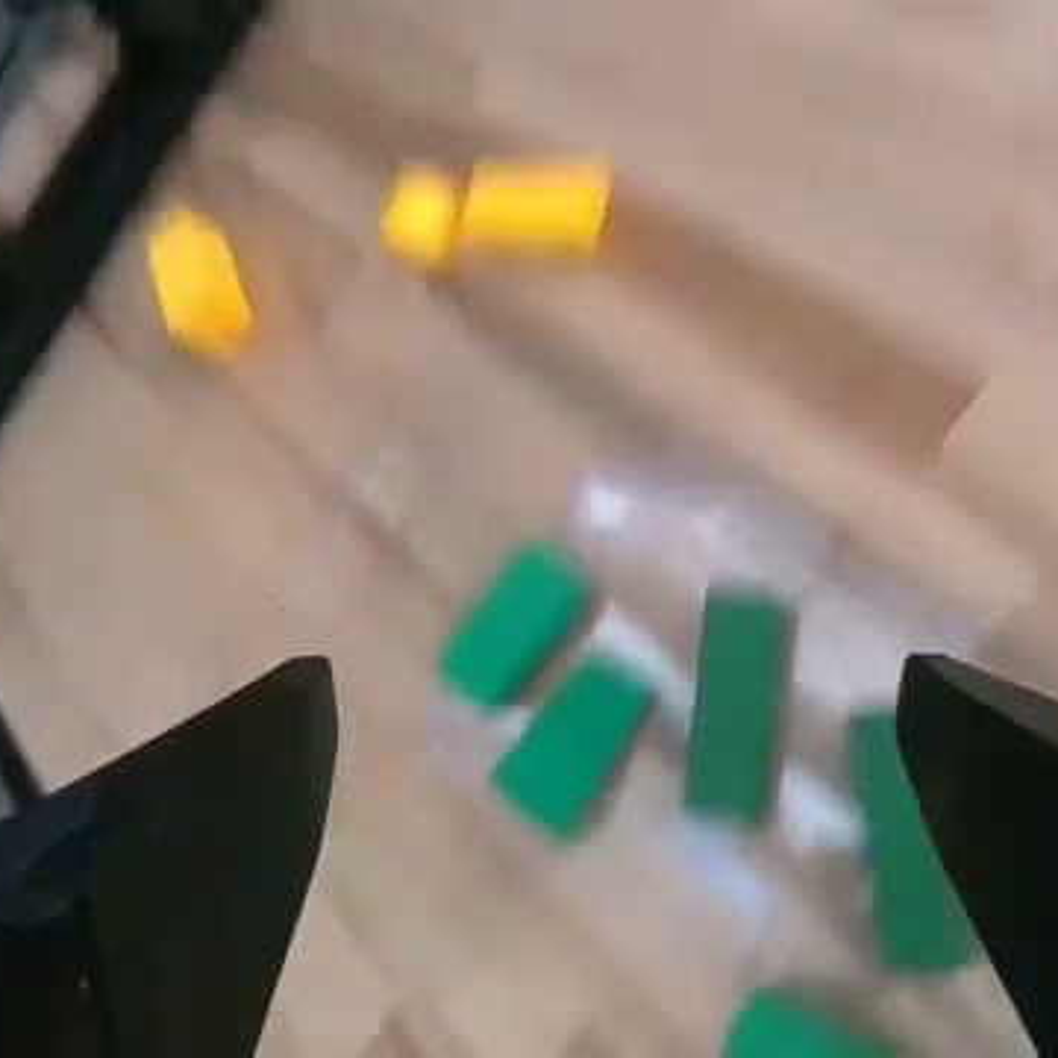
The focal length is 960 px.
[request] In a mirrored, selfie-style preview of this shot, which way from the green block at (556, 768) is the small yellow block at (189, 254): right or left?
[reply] right
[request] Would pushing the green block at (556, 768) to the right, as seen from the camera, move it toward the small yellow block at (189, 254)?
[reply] no
